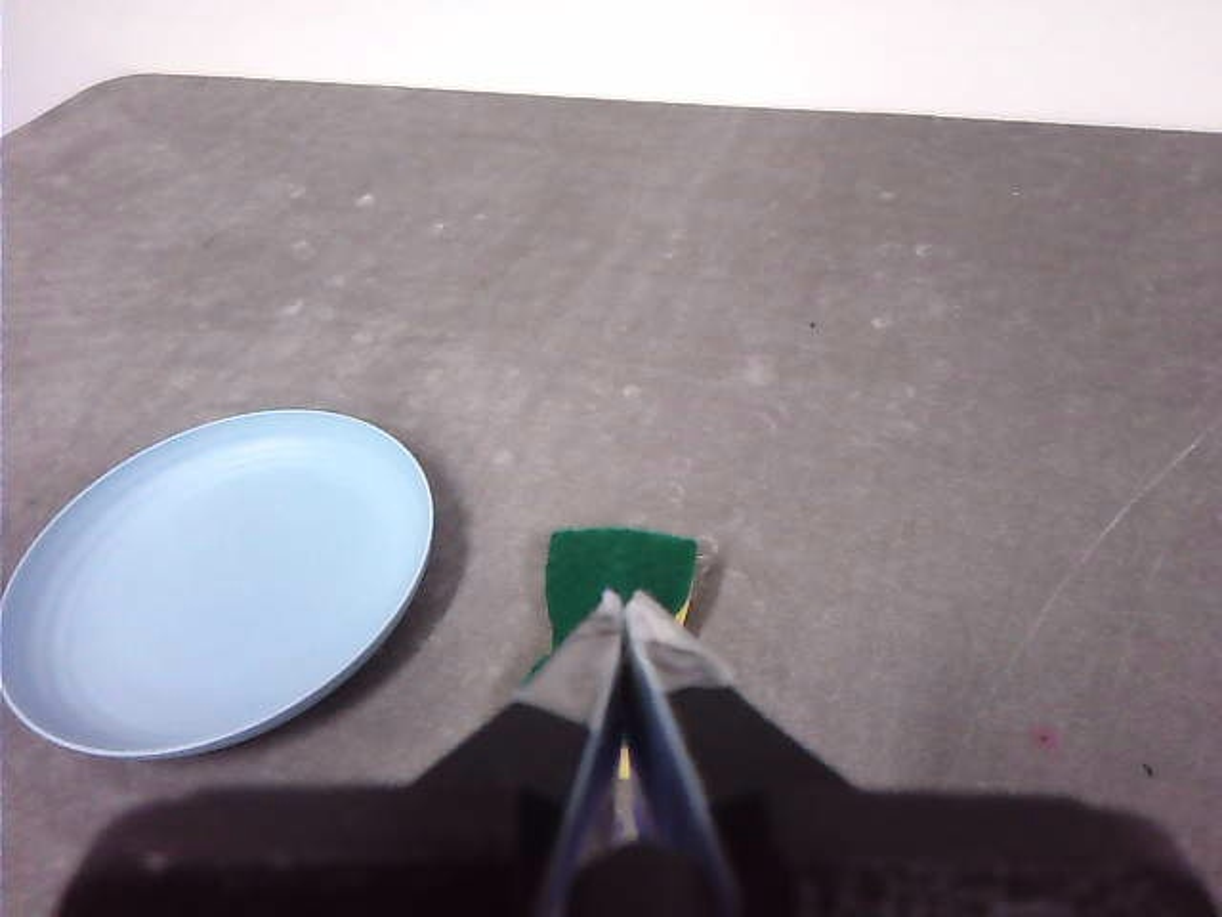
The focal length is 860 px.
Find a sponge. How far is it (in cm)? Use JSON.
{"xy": [611, 575], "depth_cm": 36.5}
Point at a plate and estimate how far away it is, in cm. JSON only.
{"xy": [212, 575], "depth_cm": 42.1}
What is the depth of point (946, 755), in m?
0.34
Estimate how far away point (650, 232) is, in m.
0.62
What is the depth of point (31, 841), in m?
0.34
